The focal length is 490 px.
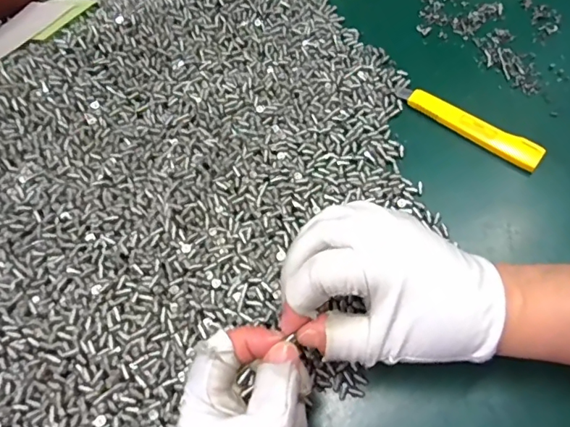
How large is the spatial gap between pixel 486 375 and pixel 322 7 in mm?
345

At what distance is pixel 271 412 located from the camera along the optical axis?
246 millimetres

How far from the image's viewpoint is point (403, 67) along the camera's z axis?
416 millimetres

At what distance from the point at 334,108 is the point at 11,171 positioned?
260 mm

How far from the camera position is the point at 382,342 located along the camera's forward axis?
257 millimetres

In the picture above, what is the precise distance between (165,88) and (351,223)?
242mm

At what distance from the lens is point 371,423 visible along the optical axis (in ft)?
1.041

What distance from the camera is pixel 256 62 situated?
434 millimetres

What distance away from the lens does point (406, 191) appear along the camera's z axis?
14.52 inches

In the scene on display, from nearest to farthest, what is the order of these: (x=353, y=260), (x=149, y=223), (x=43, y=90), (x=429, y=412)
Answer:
(x=353, y=260) → (x=429, y=412) → (x=149, y=223) → (x=43, y=90)

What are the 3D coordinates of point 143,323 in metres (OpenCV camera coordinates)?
(-0.092, 0.070, 0.346)

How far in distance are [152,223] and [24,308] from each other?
100mm

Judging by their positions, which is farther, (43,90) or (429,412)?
(43,90)

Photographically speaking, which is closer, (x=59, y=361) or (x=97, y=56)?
(x=59, y=361)

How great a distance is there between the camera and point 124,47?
432mm

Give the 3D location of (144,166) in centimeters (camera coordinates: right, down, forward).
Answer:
(-11.2, -4.0, 40.3)

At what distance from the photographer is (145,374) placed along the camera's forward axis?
33.3 cm

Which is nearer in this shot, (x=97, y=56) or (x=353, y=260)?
(x=353, y=260)

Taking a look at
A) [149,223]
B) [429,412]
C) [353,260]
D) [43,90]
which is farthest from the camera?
[43,90]

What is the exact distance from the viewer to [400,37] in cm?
43.0

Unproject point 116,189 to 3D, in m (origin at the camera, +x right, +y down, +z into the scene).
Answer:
(-0.129, -0.021, 0.391)

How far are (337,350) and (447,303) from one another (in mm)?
62

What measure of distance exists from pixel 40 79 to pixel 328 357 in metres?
0.334
